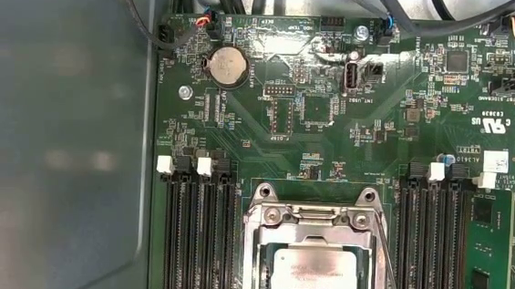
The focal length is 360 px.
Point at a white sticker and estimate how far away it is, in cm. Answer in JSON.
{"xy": [495, 159], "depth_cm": 19.1}
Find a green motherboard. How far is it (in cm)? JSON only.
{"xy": [460, 126], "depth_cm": 19.2}
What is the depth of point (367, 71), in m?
0.190
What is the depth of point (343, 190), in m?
0.194
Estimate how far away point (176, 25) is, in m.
0.198
